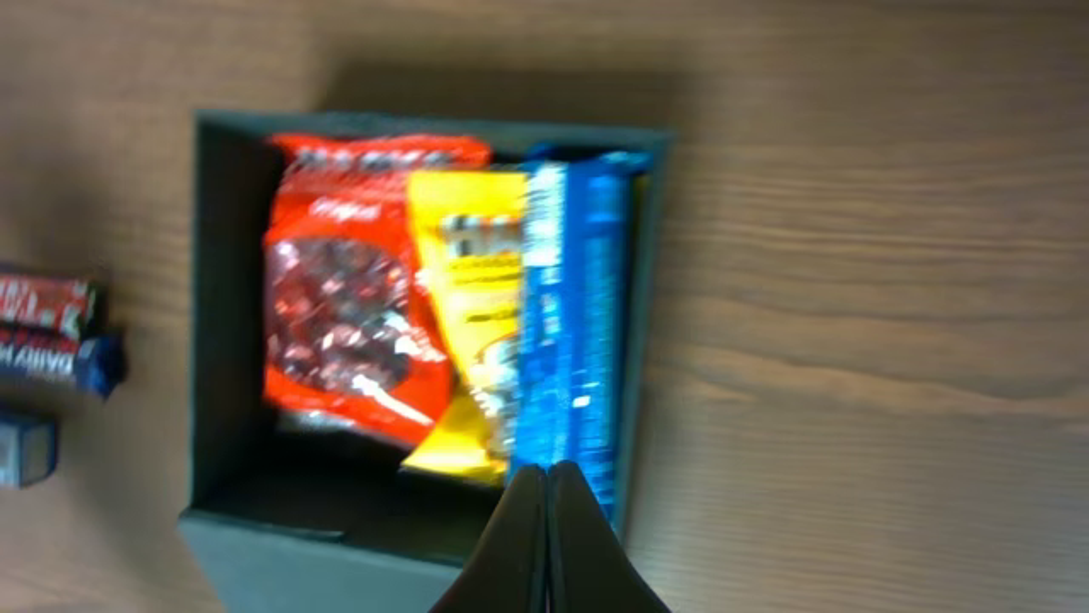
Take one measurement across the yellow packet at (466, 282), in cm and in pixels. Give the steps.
Physical size ≈ 13.8 cm
Edge pixels: (464, 475), (468, 172)
Size in pixels = √((468 - 464)² + (475 - 172)²) = 303 px
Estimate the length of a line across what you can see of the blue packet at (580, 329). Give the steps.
Physical size ≈ 4.0 cm
Edge pixels: (523, 324), (621, 334)
Size in pixels = √((621 - 523)² + (334 - 324)²) = 99 px
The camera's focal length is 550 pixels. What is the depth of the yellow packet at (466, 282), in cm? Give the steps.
Distance = focal length · physical size / size in pixels = 550 · 13.8 / 303 = 25.0 cm
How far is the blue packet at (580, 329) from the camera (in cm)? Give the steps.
Distance = focal length · physical size / size in pixels = 550 · 4.0 / 99 = 22.2 cm
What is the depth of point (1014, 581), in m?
0.271
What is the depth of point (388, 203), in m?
0.260
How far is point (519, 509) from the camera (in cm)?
7.6
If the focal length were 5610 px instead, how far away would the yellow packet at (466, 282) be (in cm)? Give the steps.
Distance = focal length · physical size / size in pixels = 5610 · 13.8 / 303 = 255.5 cm
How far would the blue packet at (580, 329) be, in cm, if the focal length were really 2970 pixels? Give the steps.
Distance = focal length · physical size / size in pixels = 2970 · 4.0 / 99 = 120.0 cm
